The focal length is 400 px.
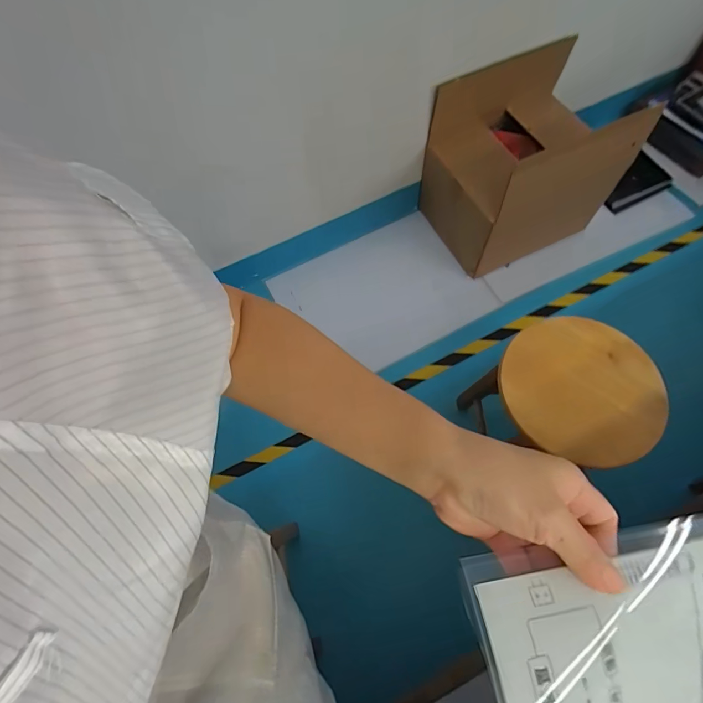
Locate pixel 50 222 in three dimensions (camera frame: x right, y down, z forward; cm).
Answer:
(-10.4, -4.5, 13.9)

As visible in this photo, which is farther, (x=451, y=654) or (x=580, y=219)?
(x=580, y=219)

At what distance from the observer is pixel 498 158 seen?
46.75 inches

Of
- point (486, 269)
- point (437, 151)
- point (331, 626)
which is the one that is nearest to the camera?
point (331, 626)

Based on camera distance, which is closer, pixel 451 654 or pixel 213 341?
pixel 213 341

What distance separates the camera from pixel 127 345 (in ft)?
0.53

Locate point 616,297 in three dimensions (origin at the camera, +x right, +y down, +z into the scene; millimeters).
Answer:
(930, -189, 1407)

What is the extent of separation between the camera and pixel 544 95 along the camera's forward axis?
4.092 feet

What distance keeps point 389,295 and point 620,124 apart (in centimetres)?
81.5

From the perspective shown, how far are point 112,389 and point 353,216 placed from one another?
139.5cm

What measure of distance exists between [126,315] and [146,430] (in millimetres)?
48

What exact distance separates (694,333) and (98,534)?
1.88m

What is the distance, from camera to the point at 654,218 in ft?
5.09

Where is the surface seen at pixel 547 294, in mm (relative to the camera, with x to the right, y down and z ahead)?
(644, -188, 1316)

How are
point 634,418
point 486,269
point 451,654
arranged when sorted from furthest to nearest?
point 486,269 → point 451,654 → point 634,418

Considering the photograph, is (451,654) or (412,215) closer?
(451,654)

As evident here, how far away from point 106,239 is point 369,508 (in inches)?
41.52

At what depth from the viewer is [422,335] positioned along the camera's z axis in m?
1.51

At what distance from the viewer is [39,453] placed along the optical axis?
0.13 meters

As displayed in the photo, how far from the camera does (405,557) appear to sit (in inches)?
39.70

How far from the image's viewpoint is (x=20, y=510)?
133 millimetres

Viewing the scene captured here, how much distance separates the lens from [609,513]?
250 millimetres

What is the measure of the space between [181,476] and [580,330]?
0.79 metres
